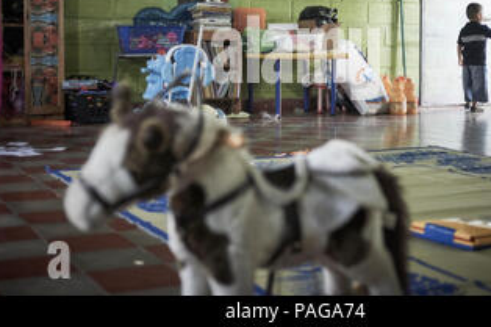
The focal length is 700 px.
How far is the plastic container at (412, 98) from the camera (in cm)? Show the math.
Edges: (409, 77), (412, 114)
True size ≈ 41.0 cm
Size in pixels = √((412 − 409)² + (114 − 77)²) = 37 px
Depth = focal length × true size / size in pixels = 700 × 41.0 / 37 = 775.7 cm
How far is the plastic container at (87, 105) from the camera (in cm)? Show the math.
Edges: (65, 107), (110, 107)
True size ≈ 41.5 cm
Size in pixels = 110 − 65 = 45 px
Depth = focal length × true size / size in pixels = 700 × 41.5 / 45 = 645.6 cm
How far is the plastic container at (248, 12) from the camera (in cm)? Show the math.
Edges: (232, 19), (266, 19)
True size ≈ 36.2 cm
Size in pixels = 266 − 232 = 34 px
Depth = focal length × true size / size in pixels = 700 × 36.2 / 34 = 745.3 cm
